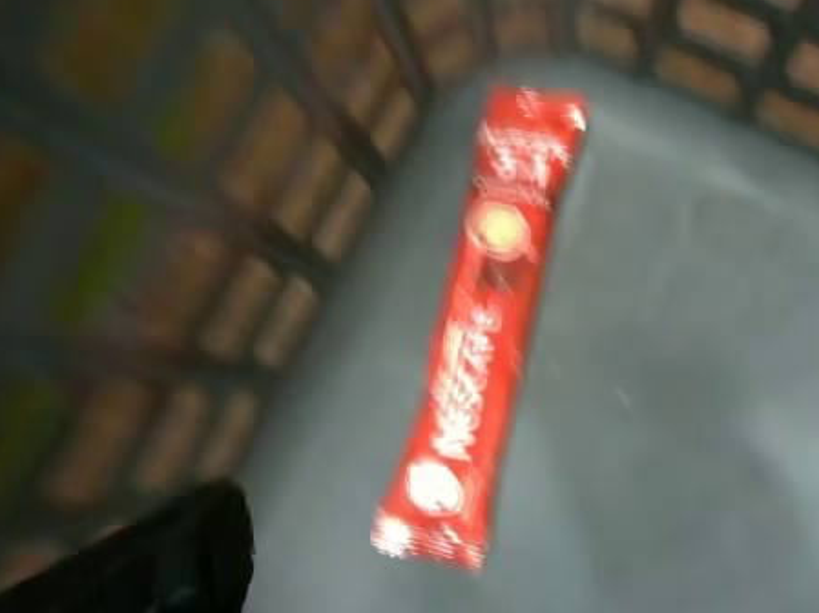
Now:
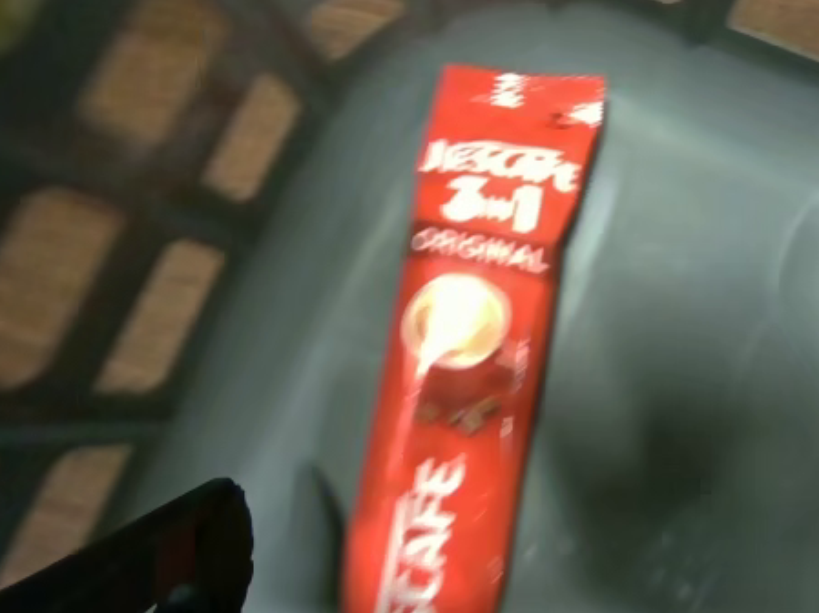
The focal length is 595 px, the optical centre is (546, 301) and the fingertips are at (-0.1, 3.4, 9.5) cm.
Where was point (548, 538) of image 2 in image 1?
[545, 361]
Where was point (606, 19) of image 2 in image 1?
[587, 68]
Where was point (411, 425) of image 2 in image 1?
[471, 287]
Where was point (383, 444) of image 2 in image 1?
[456, 293]
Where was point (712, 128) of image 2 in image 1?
[648, 134]
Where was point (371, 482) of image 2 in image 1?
[446, 317]
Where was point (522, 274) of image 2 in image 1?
[535, 206]
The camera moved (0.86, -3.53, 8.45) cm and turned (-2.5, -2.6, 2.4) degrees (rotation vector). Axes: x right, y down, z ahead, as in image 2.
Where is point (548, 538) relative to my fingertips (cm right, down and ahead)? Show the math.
In image 1: (545, 361)
Lens distortion: small
Without the rotation = (545, 361) rotated by (2.5, 2.6, -2.4) degrees = (574, 334)
Parallax in y = 334 - 538 = -204 px
Pixels from centre = 334 - 301 = 33 px
Depth = (focal length × move down - pixels from centre × move ahead) / parallax = (595 × (-3.53) - 33 × 8.45) / (-204) = (-2100.35 - 278.85) / (-204) = -2379.2 / (-204) = 11.7 cm
Right of the camera = (x - centre x) × depth / focal length = (548 - 546) × 11.7 / 595 = 0.0 cm
Down from the camera = (y - centre y) × depth / focal length = (538 - 301) × 11.7 / 595 = 4.7 cm
Offset = (right, down, depth) - fingertips = (0.0, 4.7, 11.7) - (-0.1, 3.4, 9.5) = (0.1, 1.3, 2.2) cm
Between the fingers? no
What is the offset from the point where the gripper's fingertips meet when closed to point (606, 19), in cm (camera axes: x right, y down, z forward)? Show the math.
In image 1: (587, 68)
Lens distortion: small, but the shift is too small to rely on once the turn is undone
Depth by eye ≈ 11.7 cm
Right of the camera = (x - centre x) × depth / focal length = (606 - 546) × 11.7 / 595 = 1.2 cm
Down from the camera = (y - centre y) × depth / focal length = (19 - 301) × 11.7 / 595 = -5.5 cm
Offset = (right, down, depth) - fingertips = (1.2, -5.5, 11.7) - (-0.1, 3.4, 9.5) = (1.3, -8.9, 2.2) cm
Between the fingers? no
